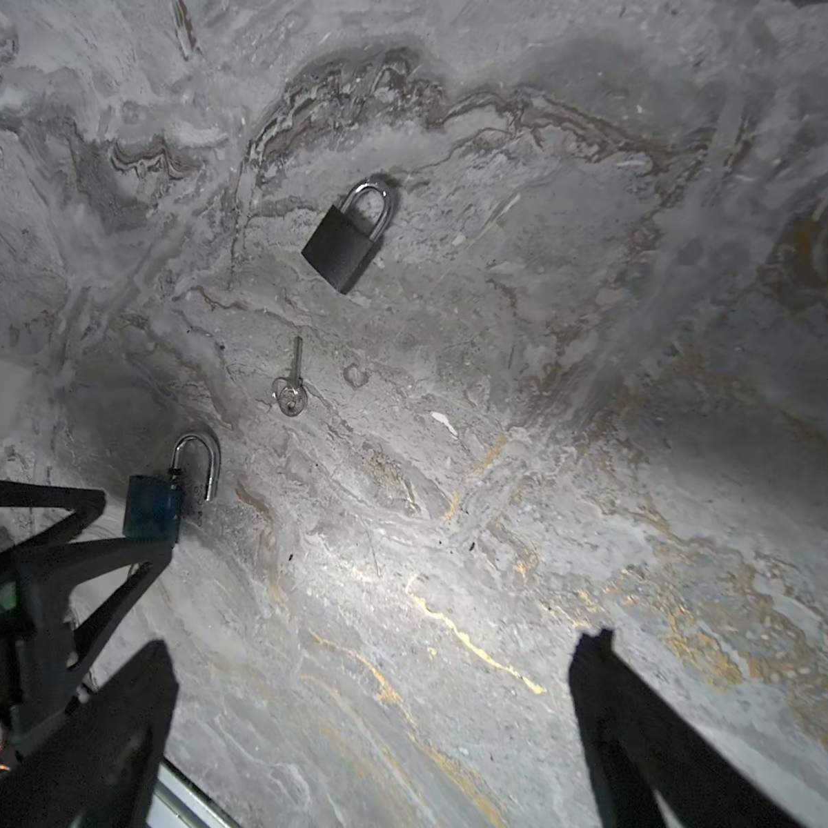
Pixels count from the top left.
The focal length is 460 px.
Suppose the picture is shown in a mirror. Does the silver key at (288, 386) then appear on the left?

no

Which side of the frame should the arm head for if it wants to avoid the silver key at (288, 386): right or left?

right

